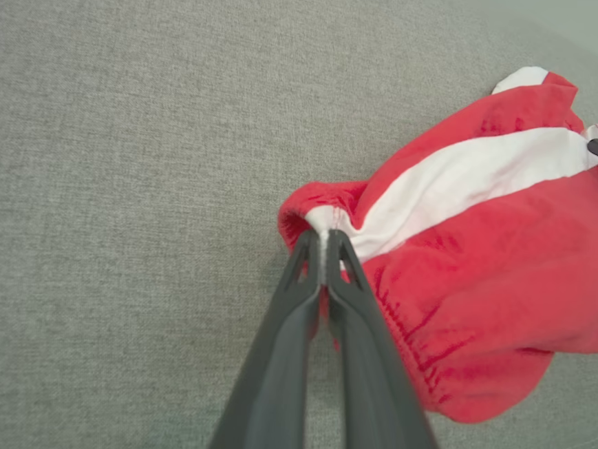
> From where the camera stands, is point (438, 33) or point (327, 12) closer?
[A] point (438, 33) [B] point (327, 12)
B
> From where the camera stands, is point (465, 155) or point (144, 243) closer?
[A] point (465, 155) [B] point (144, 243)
B
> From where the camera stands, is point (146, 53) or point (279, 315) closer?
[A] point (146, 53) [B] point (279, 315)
B
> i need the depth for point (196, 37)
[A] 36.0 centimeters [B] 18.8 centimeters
B
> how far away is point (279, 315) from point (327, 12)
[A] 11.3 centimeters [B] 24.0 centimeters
B
